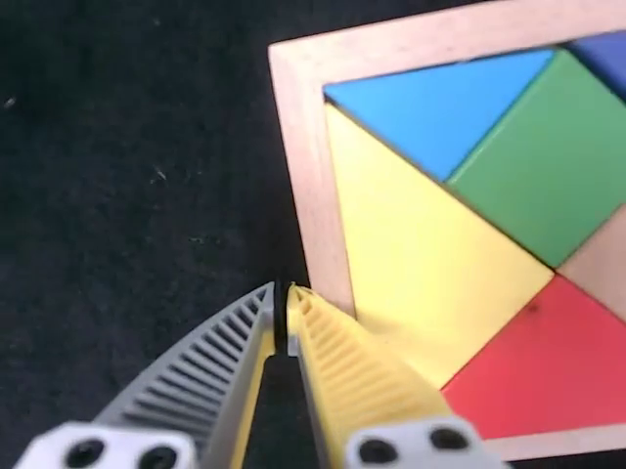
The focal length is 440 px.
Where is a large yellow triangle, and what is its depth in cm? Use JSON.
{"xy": [421, 284], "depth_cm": 11.3}
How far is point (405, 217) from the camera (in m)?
0.109
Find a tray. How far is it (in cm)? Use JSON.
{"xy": [308, 176], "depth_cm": 10.6}
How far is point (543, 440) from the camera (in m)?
0.125
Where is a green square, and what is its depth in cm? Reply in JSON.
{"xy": [547, 176], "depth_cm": 10.3}
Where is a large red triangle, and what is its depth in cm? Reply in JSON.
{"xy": [547, 376], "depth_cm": 12.0}
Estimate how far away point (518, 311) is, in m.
0.115
